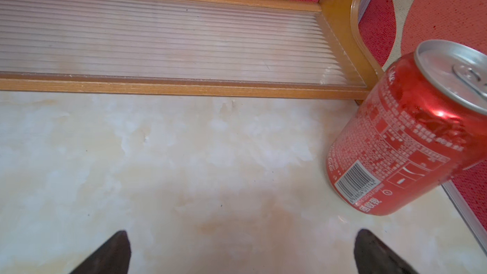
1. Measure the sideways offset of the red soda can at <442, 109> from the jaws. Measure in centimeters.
right by 10.2
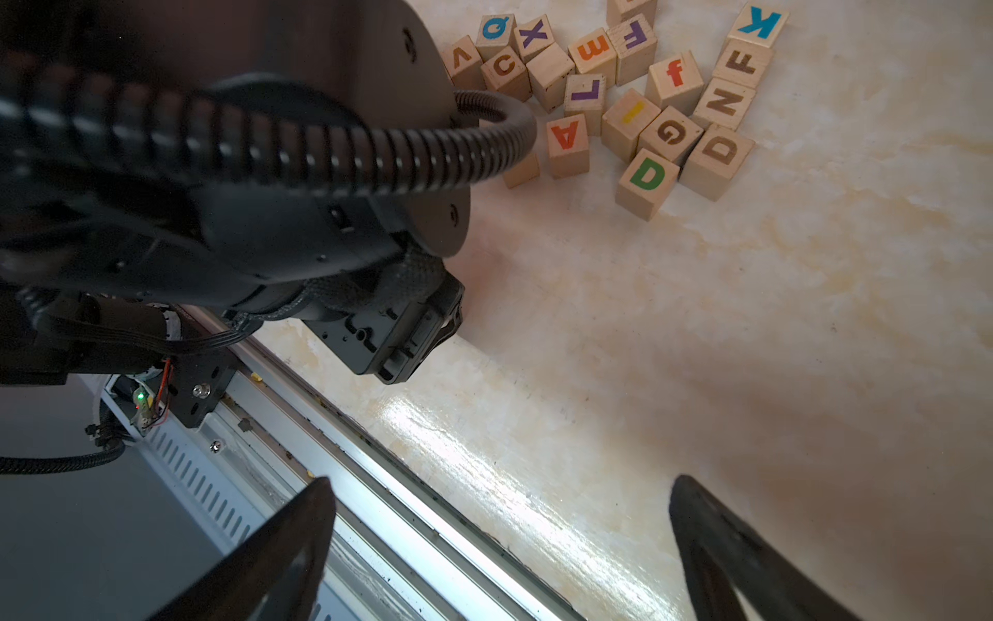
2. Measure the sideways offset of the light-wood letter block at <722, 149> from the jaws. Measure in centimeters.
right by 14.7
